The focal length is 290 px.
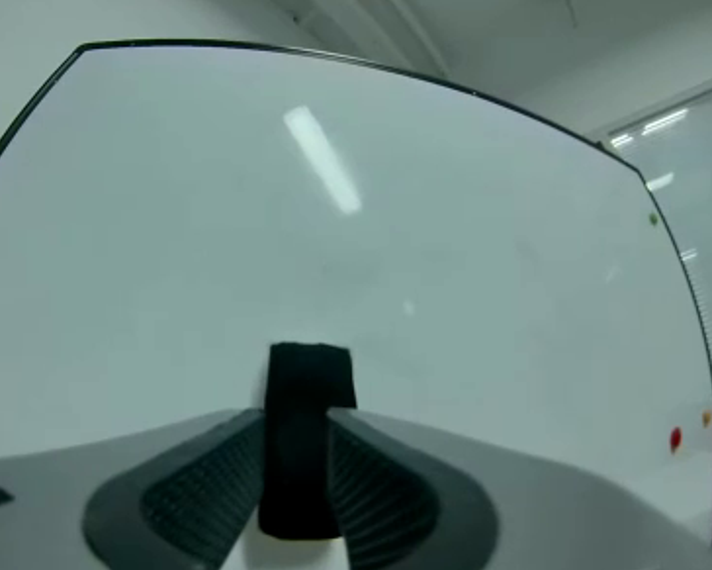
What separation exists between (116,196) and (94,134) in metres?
0.099

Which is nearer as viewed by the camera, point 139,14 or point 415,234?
point 415,234

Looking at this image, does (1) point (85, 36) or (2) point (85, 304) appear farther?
(1) point (85, 36)

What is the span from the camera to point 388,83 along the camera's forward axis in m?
0.369

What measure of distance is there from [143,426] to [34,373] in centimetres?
9.1

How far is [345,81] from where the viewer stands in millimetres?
342

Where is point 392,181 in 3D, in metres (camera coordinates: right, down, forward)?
(0.038, -0.103, 0.289)

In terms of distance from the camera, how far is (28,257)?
146 millimetres

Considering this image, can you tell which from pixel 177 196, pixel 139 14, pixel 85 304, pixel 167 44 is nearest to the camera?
pixel 85 304

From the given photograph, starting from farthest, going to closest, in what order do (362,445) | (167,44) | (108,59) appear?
(167,44) > (108,59) > (362,445)

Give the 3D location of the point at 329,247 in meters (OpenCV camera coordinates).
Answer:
(-0.021, -0.030, 0.237)

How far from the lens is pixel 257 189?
23.6cm

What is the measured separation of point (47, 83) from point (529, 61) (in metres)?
2.563

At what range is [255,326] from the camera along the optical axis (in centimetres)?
19.5

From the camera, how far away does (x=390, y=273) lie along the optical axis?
247 millimetres

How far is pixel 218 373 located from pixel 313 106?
29.6 cm

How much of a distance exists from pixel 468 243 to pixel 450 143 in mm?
148

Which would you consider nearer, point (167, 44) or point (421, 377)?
point (421, 377)

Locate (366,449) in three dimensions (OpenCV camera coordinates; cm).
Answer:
(0.4, 4.9, 8.5)

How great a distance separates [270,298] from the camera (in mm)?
206

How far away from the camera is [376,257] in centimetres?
24.8

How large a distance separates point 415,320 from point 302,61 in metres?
0.367

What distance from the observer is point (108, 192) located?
0.619ft
